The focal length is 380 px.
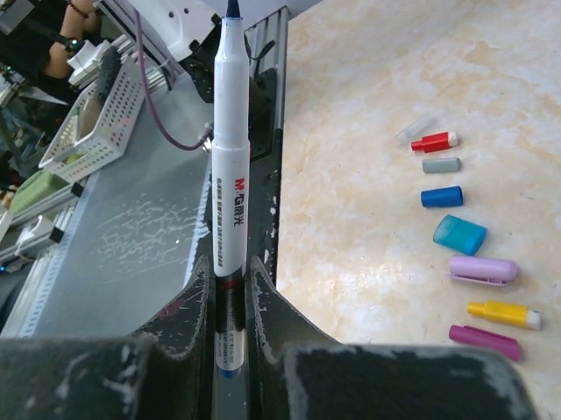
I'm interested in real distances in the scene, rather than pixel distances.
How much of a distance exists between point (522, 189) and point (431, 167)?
7.5cm

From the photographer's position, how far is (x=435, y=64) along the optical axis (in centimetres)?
44.7

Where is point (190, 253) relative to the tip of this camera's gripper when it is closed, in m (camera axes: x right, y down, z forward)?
(-0.100, 0.035, 0.340)

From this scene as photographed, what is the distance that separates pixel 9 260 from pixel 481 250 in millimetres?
904

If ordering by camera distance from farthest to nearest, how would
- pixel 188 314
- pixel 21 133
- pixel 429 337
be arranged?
pixel 21 133, pixel 429 337, pixel 188 314

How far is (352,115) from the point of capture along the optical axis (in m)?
0.476

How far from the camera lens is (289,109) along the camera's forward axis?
1.823 feet

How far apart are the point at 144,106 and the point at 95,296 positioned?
1.664ft

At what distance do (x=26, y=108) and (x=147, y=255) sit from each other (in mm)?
3632

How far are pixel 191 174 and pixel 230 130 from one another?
51.7 centimetres

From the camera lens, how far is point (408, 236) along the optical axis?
13.71 inches

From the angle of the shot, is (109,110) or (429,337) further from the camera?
(109,110)

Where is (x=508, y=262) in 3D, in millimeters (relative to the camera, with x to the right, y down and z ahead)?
(157, 36, 277)

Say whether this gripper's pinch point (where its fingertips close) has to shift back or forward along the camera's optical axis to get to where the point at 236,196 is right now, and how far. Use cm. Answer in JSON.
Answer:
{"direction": "back", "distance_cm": 4.4}

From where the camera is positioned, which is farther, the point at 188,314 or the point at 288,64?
the point at 288,64

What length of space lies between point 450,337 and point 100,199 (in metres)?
0.672

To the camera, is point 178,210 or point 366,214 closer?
point 366,214

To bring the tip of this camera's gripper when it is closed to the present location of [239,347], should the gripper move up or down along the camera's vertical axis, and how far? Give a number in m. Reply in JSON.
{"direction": "down", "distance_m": 0.024}

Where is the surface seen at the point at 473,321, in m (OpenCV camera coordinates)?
(0.138, 0.080, 0.284)

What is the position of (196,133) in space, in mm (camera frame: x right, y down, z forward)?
(-151, -137, 668)

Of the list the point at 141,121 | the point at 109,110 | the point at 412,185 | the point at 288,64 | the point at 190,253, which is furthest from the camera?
the point at 141,121

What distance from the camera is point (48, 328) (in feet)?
1.900

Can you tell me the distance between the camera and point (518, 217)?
0.308 m

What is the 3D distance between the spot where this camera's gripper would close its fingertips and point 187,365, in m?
0.104

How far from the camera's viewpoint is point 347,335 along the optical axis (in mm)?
327

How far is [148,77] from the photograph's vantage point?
0.892 metres

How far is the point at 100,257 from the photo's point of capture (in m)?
0.609
